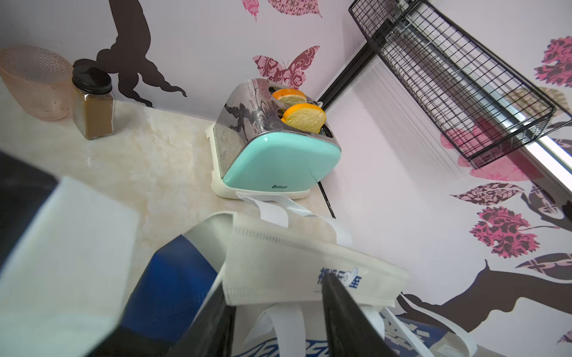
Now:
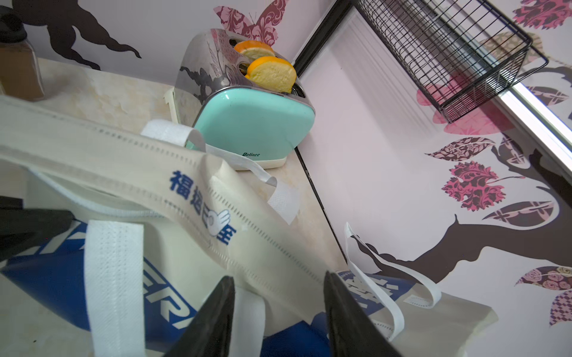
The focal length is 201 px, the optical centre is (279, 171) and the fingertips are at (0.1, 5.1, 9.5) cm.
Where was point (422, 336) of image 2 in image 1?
out of view
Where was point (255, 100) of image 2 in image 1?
[290, 142]
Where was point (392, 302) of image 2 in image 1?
[426, 350]
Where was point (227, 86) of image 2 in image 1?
[266, 130]
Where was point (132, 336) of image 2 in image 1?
out of view
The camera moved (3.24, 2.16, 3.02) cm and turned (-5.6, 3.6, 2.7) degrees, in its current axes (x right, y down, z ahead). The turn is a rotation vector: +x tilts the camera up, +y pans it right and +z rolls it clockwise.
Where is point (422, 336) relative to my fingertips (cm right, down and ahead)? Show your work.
Match in image 1: out of view, so can't triangulate
Depth by eye ≈ 18.0 cm
Right of the camera ≈ 12.9 cm
Down from the camera ≈ 13.9 cm
Offset = (right, down, depth) - fingertips = (12.9, 13.9, 18.0) - (0.1, 5.1, 9.5) = (12.8, 8.8, 8.5) cm
Between the fingers? no
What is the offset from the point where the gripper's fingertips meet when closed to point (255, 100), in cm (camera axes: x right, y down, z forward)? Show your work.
Match in image 1: (290, 142)
Lens distortion: small
Corrected for the turn = (290, 142) rotated by (5.6, -3.6, -2.7) degrees = (276, 121)
Parallax in x = 276 - 255 = 21 px
Pixels from centre = 276 - 279 = -3 px
Depth = (focal length · move right - pixels from centre · move ahead) / parallax = (201 · 3.24 - (-3) · 3.02) / 21 = (651.24 - (-9.06)) / 21 = 660.3 / 21 = 31.4 cm
Right of the camera ≈ -3.7 cm
Down from the camera ≈ -10.4 cm
Offset = (right, down, depth) - fingertips = (-3.7, -10.4, 31.4) - (0.1, 5.1, 9.5) = (-3.8, -15.5, 21.9) cm
Between the fingers? no
